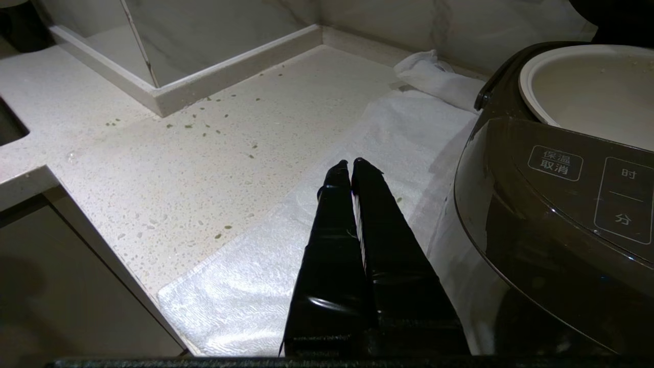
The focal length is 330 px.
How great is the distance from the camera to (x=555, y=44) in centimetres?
35.7

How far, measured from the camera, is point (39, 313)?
1.961 feet

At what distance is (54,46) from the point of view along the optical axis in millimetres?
784

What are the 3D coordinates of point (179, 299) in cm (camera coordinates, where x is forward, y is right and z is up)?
(31.6, -14.3, -11.0)

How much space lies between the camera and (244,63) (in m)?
0.639

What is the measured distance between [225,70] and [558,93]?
52.6cm

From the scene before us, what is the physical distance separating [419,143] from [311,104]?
0.209m

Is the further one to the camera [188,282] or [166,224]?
[166,224]

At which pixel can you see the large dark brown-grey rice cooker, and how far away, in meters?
(552,214), 0.142 meters

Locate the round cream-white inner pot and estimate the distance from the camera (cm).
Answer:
(587,86), 33.6 cm

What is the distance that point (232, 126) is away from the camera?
54.1 cm

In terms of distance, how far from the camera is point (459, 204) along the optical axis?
0.635ft

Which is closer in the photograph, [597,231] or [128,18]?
[597,231]

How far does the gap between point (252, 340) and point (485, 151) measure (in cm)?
24.5

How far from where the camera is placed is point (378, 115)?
538 millimetres

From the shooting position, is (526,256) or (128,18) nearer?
(526,256)

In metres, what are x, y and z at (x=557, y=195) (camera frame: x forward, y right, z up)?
(0.146, 0.103, -0.005)

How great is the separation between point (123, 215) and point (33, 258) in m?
0.281

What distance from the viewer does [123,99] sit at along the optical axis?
1.989 feet
